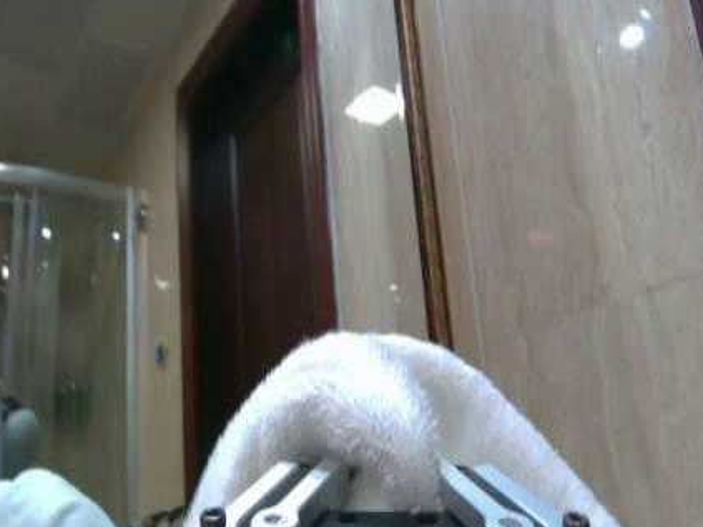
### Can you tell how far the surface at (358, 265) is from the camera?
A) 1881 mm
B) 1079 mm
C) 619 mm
B)

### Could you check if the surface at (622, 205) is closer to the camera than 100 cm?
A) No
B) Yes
B)

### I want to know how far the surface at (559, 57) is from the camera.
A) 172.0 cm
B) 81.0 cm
B)

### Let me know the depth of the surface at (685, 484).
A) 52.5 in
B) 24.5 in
B)

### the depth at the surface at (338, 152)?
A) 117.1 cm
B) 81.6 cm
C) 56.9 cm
A)

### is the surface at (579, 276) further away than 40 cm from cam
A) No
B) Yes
B)

